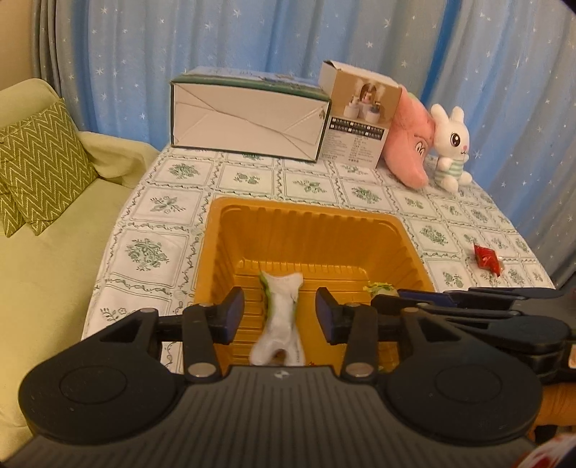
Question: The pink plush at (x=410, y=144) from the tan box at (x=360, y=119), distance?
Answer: Somewhere around 125 mm.

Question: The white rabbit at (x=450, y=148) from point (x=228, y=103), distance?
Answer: Somewhere around 449 mm.

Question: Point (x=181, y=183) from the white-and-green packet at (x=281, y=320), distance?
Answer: Somewhere around 254 mm.

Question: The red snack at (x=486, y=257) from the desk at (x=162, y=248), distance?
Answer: Somewhere around 468 mm.

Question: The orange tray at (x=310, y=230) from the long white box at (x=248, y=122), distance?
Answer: Somewhere around 250 mm.

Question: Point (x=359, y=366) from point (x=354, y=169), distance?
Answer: Somewhere around 484 mm.

